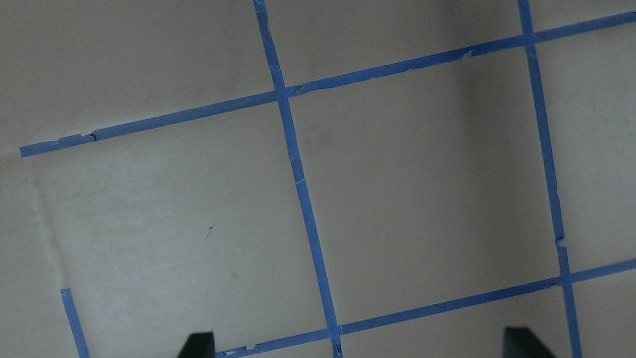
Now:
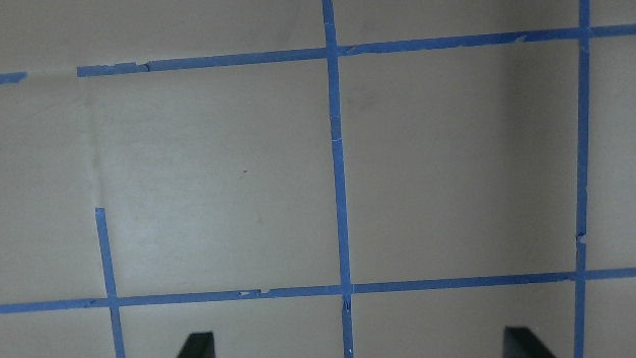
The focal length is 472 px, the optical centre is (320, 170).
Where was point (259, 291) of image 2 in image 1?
[244, 348]
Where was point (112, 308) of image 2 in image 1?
out of view
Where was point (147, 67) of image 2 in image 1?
[93, 137]
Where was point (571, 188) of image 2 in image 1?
[542, 193]
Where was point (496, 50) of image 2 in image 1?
[445, 68]
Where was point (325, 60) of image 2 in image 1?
[275, 103]
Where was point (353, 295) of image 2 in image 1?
[342, 337]
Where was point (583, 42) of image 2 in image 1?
[530, 48]
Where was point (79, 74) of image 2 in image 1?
[23, 154]
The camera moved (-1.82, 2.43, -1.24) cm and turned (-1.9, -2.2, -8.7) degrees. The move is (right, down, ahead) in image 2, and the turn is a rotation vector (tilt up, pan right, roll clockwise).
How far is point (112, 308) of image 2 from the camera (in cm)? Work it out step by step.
Match in image 1: out of view, so can't triangulate
Depth ≈ 49.7 cm
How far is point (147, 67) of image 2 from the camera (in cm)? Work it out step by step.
Match in image 1: (93, 137)
Lens distortion: small
Corrected for the turn = (93, 137) rotated by (1.9, 2.2, 8.7) degrees = (123, 90)
Shift in x = 123 − 147 = -24 px
Pixels from centre = 123 − 320 = -197 px
Depth = (focal length × move right − pixels from centre × move ahead) / shift = (472 × (-1.82) − (-197) × (-1.24)) / (-24) = (-859.04 − 244.28) / (-24) = -1103.32 / (-24) = 46.0 cm
